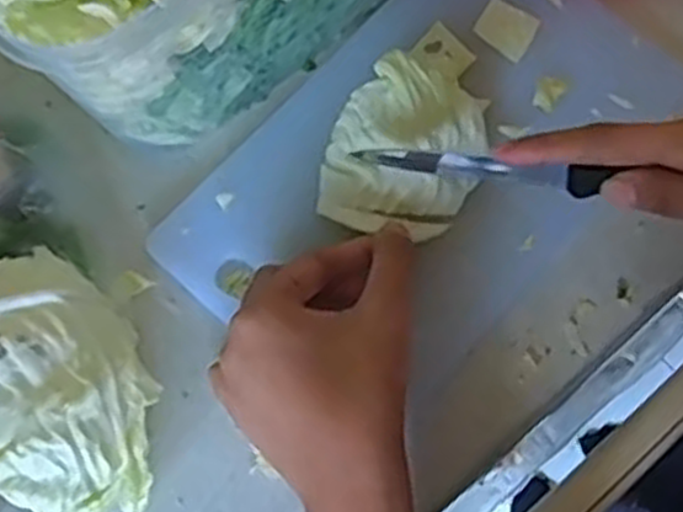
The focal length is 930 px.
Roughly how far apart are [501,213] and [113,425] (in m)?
0.190

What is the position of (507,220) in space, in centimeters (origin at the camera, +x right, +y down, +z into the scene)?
(7.8, -1.7, 43.0)

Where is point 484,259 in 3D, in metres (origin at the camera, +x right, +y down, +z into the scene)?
(0.067, 0.001, 0.432)

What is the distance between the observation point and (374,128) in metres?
0.415

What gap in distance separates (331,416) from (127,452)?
0.107 meters

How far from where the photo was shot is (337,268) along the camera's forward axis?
41.3 cm

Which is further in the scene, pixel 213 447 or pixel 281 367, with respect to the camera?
pixel 213 447

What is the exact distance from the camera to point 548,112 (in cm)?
44.1

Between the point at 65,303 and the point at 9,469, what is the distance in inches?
2.62

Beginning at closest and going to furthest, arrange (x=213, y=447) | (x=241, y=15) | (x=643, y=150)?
(x=643, y=150) → (x=241, y=15) → (x=213, y=447)

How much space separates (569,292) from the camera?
1.404 feet

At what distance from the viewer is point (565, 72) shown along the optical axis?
0.448 metres

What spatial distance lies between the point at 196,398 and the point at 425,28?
207mm

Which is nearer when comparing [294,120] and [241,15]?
[241,15]

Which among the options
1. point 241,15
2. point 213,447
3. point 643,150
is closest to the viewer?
point 643,150

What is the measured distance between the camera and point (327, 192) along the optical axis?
17.03 inches

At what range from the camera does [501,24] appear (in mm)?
455

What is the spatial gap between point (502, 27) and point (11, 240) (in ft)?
0.817

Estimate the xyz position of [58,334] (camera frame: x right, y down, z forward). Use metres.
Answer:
(-0.112, 0.030, 0.399)

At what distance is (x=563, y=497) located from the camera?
437 mm

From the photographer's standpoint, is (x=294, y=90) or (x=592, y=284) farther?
(x=294, y=90)

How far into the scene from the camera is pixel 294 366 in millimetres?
366

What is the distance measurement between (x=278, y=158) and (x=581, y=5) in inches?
6.73
